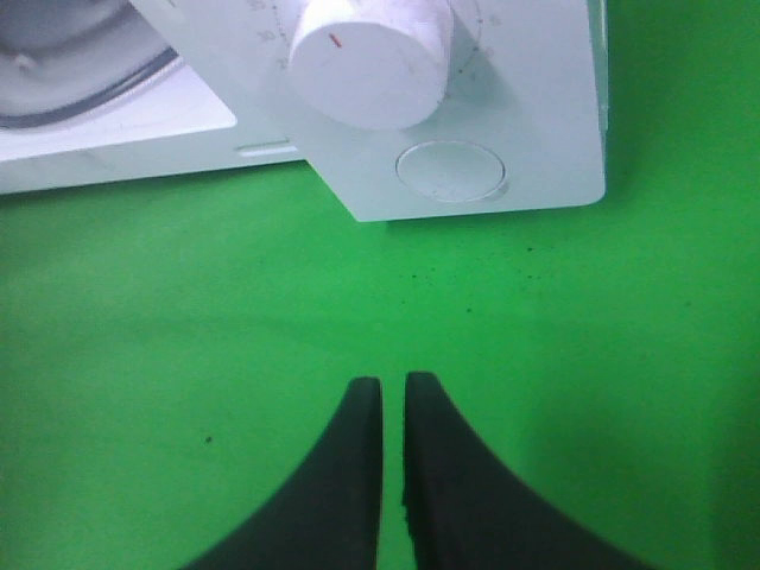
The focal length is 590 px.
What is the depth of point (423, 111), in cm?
13.3
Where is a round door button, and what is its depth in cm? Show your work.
Pixel: (450, 170)
Edges: (396, 172), (504, 172)
Span in the image = 504 − 396 = 108 px
Real span ≈ 3.3 cm
Depth = focal length × real span ÷ span in the image = 590 × 3.3 ÷ 108 = 18.0 cm
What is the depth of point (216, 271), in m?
0.276
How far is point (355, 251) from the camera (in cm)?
25.4
